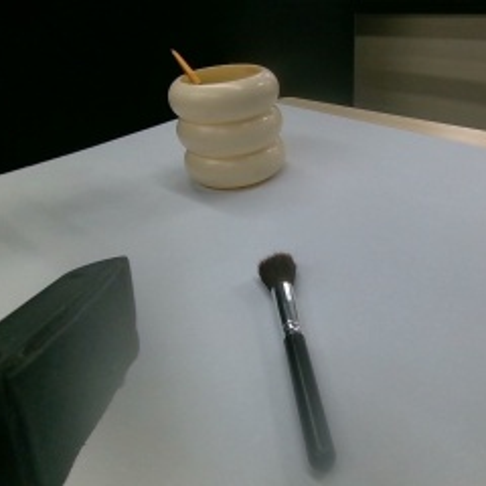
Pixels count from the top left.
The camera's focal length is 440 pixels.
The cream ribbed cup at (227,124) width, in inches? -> 3.8 in
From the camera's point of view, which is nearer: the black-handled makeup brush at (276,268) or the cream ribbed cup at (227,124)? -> The black-handled makeup brush
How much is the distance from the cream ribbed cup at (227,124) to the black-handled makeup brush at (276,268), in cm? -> 16.5 cm
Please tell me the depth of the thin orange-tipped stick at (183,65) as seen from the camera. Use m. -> 0.417 m
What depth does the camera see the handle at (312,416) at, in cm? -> 19.6 cm
